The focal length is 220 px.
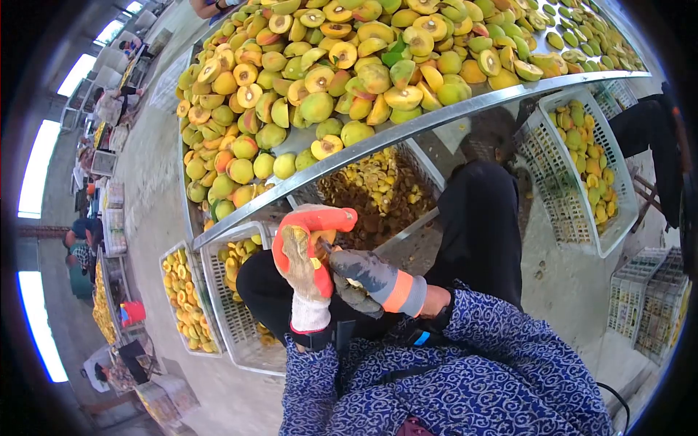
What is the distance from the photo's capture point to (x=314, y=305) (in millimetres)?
290

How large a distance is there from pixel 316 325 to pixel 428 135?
2.465ft

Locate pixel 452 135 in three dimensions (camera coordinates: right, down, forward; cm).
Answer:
(35.6, -33.3, 74.0)

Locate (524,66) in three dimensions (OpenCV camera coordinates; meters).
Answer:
(0.345, -0.326, 0.274)

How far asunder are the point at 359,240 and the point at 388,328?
38.7 centimetres

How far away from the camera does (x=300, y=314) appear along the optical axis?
0.948 feet

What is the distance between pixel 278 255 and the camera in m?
0.263

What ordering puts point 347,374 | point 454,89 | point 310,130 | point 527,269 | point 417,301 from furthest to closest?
point 527,269
point 310,130
point 347,374
point 454,89
point 417,301

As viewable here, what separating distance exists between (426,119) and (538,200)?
64.4cm

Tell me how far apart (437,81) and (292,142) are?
1.099 ft

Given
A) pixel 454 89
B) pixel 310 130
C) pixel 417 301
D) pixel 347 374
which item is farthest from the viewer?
pixel 310 130

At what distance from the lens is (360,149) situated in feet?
1.219

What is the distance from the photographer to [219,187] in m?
0.455

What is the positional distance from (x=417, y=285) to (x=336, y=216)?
0.136 m

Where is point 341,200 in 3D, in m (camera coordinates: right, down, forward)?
(-0.056, -0.086, 0.784)

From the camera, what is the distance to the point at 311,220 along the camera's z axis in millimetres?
247

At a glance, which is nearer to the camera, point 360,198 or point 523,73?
point 523,73

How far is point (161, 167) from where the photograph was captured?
117.4cm

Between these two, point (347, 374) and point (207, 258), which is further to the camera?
point (207, 258)

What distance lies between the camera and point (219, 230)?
44.5 cm

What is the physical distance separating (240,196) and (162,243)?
140.0 cm

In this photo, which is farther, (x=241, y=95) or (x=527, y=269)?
(x=527, y=269)

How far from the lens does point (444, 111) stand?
0.335m
